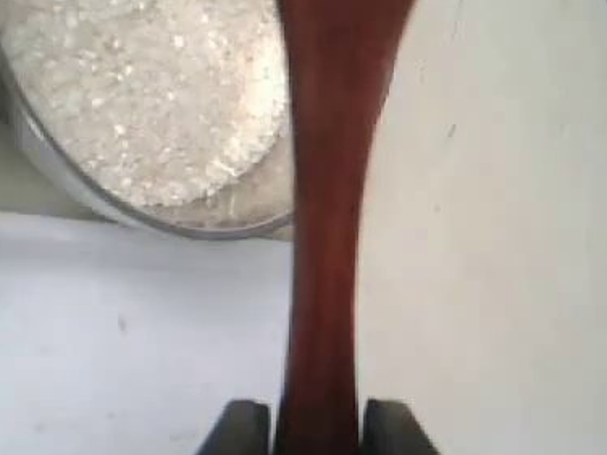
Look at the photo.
The z-distance from the camera to the steel bowl at (52, 166) is 7.3 inches.
Of point (94, 70) and point (464, 31), the one farther from the camera is point (464, 31).
Between point (112, 273) and the reddish-brown wooden spoon at (328, 183), the one lying at greater depth is point (112, 273).
Of point (389, 154) and point (147, 200), the one with the larger depth is point (389, 154).
The scene depth at point (54, 223) is 9.5 inches.
The distance from the camera to point (580, 371) is 21.0 inches.
distance from point (147, 200) to the reddish-brown wooden spoon at (328, 183) is roughly 5.4 inches
